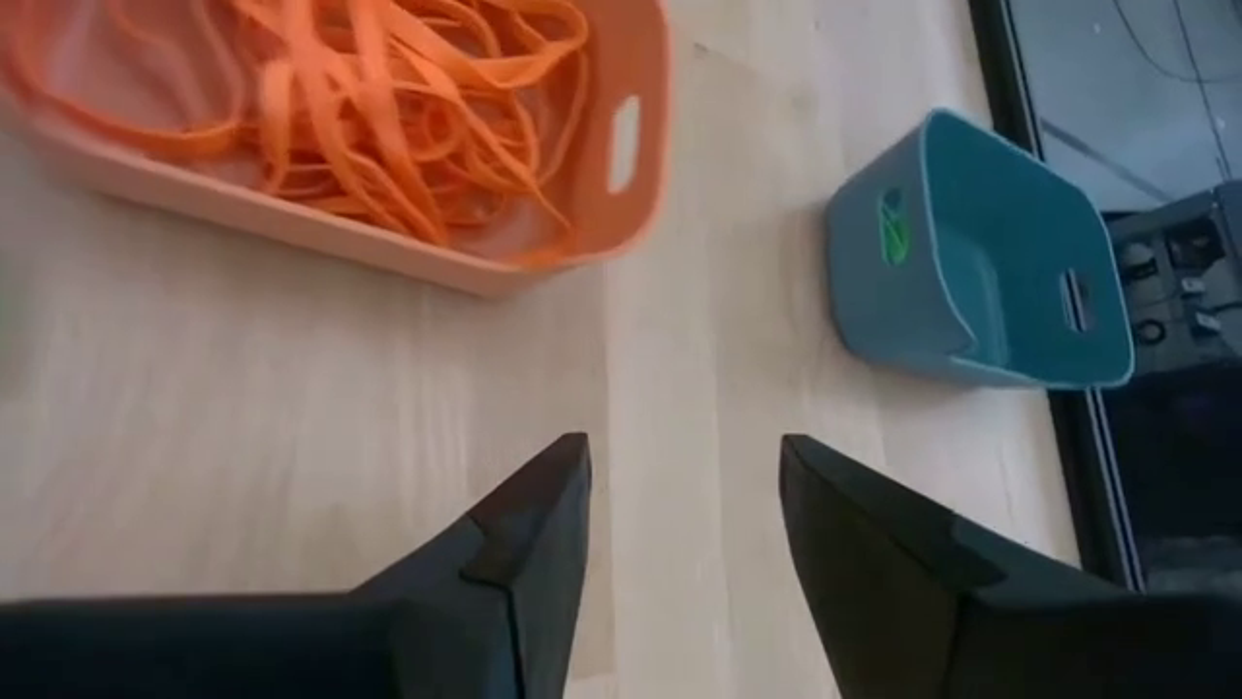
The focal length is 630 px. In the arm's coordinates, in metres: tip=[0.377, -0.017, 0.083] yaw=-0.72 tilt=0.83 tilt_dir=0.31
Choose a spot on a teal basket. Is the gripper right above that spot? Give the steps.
Teal basket: at (973, 270)
Where the gripper would land: (505, 504)
Gap right in the picture ≈ 0.258 m
Gap up in the picture ≈ 0.138 m
Picture right, in the arm's axes = (cos(yaw), sin(yaw)) = (cos(-0.72), sin(-0.72)) = (0.752, -0.659)
Picture up, in the arm's axes = (-sin(yaw), cos(yaw)) = (0.659, 0.752)
Move = gap right × picture right + gap up × picture up = 0.258 × (0.752, -0.659) + 0.138 × (0.659, 0.752) = (0.285, -0.066) m
New position = tip + move = (0.377, -0.017) + (0.285, -0.066) = (0.662, -0.083) m
Distance to move = √(0.285² + (-0.066)²) = 0.293 m
Lined up (within 0.02 m)? 0.293 ≥ 0.02, so no
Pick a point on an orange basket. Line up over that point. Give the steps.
Orange basket: at (606, 185)
Where the gripper would land: (505, 504)
Gap right in the picture ≈ 0.011 m
Gap up in the picture ≈ 0.089 m
Picture right, in the arm's axes = (cos(yaw), sin(yaw)) = (cos(-0.72), sin(-0.72)) = (0.752, -0.659)
Picture up, in the arm's axes = (-sin(yaw), cos(yaw)) = (0.659, 0.752)
Move = gap right × picture right + gap up × picture up = 0.011 × (0.752, -0.659) + 0.089 × (0.659, 0.752) = (0.067, 0.060) m
New position = tip + move = (0.377, -0.017) + (0.067, 0.060) = (0.444, 0.043) m
Distance to move = √(0.067² + 0.060²) = 0.090 m
Already lined up (within 0.02 m)? 0.090 ≥ 0.02, so no
